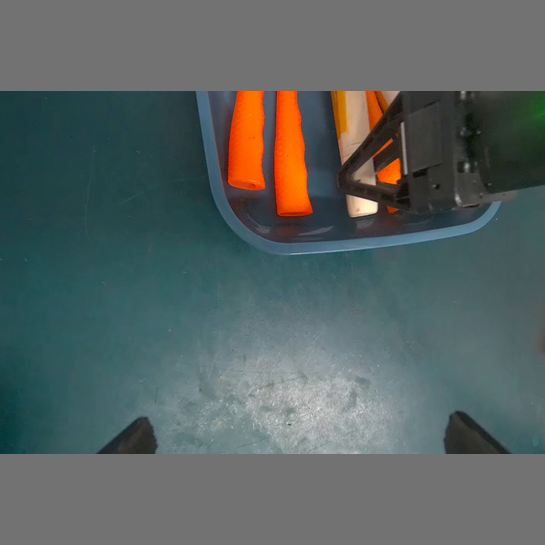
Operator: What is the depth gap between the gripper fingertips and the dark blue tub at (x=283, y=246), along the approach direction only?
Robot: About 12.2 centimetres
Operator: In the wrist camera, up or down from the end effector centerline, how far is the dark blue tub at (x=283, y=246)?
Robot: Up 2.1 centimetres
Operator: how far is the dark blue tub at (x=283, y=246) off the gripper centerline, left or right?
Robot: Left 0.5 centimetres
